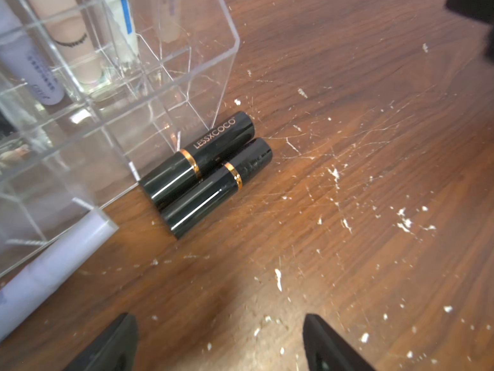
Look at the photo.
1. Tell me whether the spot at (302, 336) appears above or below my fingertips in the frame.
below
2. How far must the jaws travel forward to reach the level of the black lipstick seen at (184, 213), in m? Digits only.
0.043
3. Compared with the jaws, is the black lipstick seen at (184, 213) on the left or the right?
left
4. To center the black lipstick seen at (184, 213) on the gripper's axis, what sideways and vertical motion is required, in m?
left: 0.019 and up: 0.024
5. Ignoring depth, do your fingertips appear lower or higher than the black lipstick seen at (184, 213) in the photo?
lower
